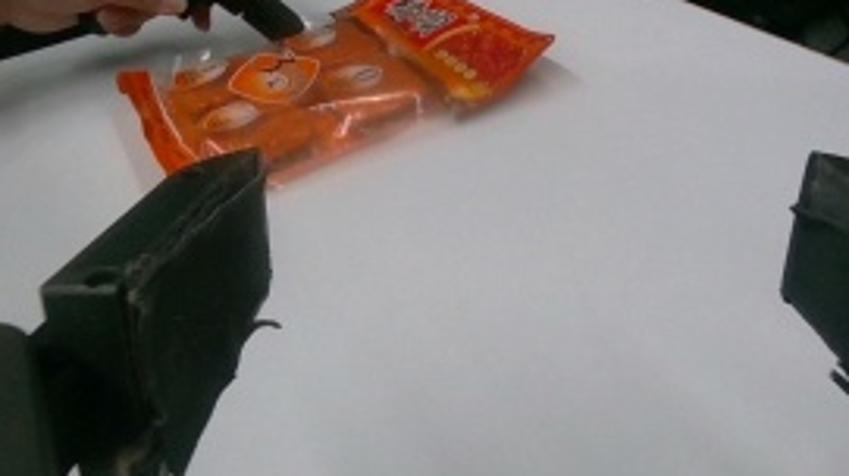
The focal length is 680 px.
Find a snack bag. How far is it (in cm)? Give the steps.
Pixel: (411, 57)
Endpoints: (150, 146), (500, 18)
Span in pixels = sqrt((500 - 150)^2 + (146 - 18)^2) = 373 px
Physical span: about 24.9 cm
Distance = focal length * physical span / span in pixels = 680 * 24.9 / 373 = 45.4 cm
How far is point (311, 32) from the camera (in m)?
0.498
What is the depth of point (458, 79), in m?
0.439
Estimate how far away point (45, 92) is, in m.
0.488
